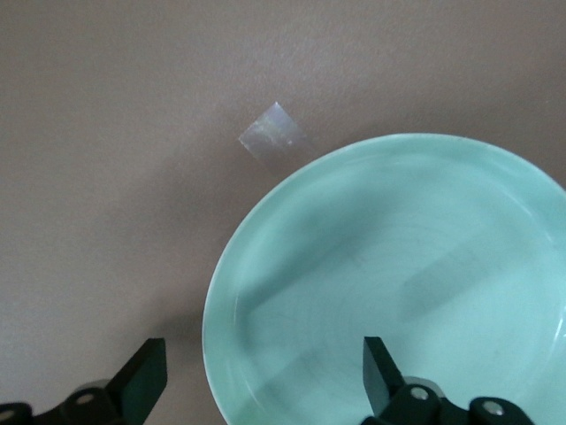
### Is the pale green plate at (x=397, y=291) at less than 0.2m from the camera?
yes

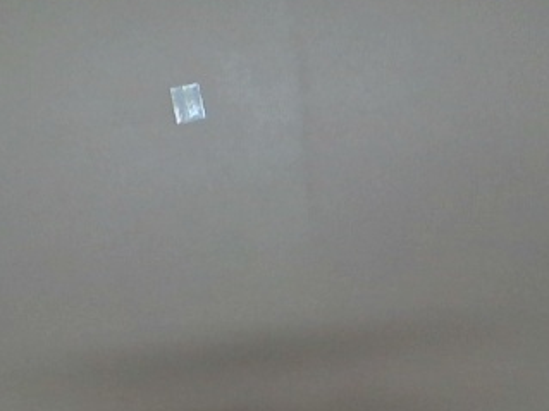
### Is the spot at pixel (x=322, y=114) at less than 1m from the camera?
yes

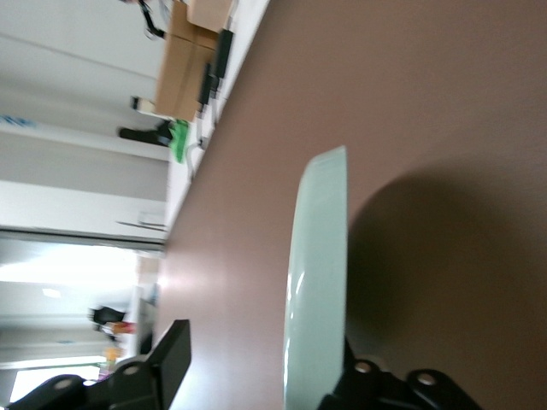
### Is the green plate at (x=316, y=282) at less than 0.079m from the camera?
no

